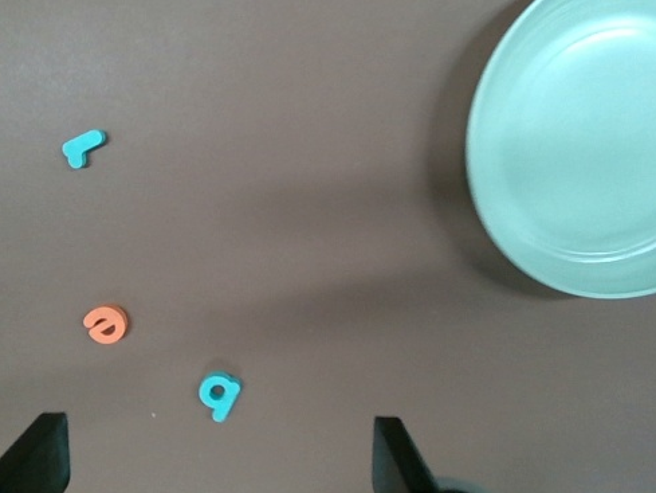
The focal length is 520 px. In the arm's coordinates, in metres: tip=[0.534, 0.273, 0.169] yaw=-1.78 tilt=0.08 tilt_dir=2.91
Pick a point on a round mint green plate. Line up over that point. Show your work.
Round mint green plate: pixel (576, 122)
Spot straight below the gripper: (240, 277)
Error right in the image ~ 0.205 m
Error up in the image ~ 0.097 m
Image right, in the arm's axes = (cos(yaw), sin(yaw)) = (cos(-1.78), sin(-1.78)) = (-0.208, -0.978)
Image up, in the arm's axes = (-sin(yaw), cos(yaw)) = (0.978, -0.208)
Move = error right * image right + error up * image up = 0.205 * (-0.208, -0.978) + 0.097 * (0.978, -0.208) = (0.052, -0.221) m
New position = tip + move = (0.534, 0.273) + (0.052, -0.221) = (0.586, 0.052) m
Length of the move = sqrt(0.052**2 + (-0.221)**2) = 0.227 m
Already lined up (within 0.02 m)? 0.227 >= 0.02, so no
